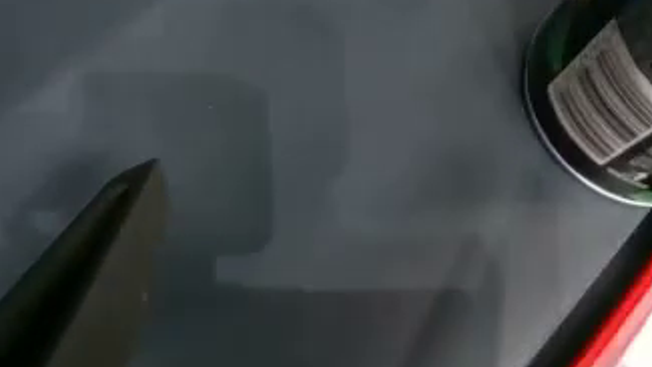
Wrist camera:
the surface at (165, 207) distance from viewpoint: 12.9 cm
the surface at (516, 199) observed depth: 16.8 cm
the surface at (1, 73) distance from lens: 17.1 cm
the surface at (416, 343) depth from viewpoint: 15.4 cm
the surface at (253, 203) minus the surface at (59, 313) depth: 6.9 cm
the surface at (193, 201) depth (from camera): 16.3 cm
